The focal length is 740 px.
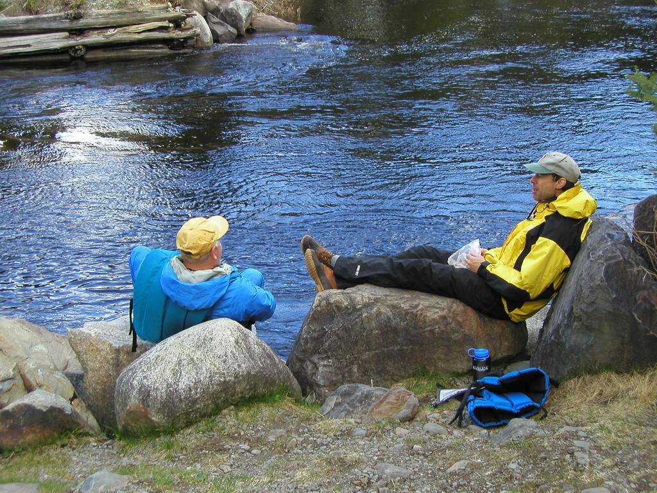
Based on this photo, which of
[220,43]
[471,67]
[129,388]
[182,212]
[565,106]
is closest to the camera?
[129,388]

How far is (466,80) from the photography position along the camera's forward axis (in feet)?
53.2

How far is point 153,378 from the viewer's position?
15.5ft

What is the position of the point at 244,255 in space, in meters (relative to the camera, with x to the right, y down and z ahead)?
(-0.99, 0.11, 8.80)

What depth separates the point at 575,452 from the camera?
4020 millimetres

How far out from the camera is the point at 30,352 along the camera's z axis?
5.57 metres

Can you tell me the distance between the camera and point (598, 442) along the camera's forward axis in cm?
412

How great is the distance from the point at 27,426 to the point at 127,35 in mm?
17045

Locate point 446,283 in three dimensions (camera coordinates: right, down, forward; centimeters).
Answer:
(91, 29, 573)

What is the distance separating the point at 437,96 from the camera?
15.2m

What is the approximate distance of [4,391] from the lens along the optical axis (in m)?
5.05

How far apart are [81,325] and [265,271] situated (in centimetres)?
207

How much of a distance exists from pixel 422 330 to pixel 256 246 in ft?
12.5

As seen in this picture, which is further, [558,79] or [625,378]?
[558,79]

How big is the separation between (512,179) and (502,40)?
10.5 meters

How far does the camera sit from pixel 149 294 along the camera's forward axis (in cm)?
525

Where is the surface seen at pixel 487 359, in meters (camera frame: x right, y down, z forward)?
(1.14, 0.81, 5.32)

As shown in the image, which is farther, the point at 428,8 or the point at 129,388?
the point at 428,8

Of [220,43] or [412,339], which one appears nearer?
[412,339]

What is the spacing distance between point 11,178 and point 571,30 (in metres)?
15.6

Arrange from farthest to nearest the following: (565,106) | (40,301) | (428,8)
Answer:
1. (428,8)
2. (565,106)
3. (40,301)

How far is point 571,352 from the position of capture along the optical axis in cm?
502

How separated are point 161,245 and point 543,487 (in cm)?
633
